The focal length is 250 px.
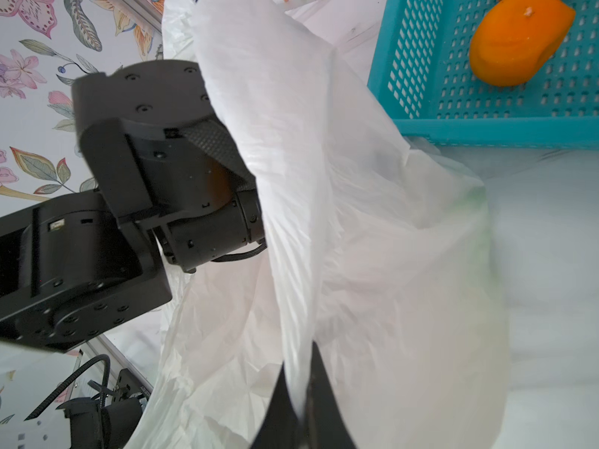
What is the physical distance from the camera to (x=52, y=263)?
0.401 feet

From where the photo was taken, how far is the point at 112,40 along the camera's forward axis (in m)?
0.580

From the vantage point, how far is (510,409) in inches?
8.79

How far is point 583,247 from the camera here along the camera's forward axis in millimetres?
214

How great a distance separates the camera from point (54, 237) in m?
0.128

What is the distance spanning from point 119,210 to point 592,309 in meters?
0.342

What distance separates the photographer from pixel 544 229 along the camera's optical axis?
0.748 ft

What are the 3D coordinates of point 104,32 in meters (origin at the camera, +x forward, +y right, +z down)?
(0.566, -0.454, -0.419)

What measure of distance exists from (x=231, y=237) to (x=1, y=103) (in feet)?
2.133

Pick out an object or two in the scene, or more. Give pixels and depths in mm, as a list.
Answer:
- teal basket [533,130]: 161 mm

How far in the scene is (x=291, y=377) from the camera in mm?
74

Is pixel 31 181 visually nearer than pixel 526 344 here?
No

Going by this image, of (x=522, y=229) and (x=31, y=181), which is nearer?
(x=522, y=229)

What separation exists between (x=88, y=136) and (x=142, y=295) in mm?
87

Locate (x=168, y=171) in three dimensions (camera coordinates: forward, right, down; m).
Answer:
(0.111, -0.058, -0.022)

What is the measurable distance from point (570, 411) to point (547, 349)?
0.137 ft

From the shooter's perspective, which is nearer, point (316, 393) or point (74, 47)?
point (316, 393)

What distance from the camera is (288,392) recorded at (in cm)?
6.9
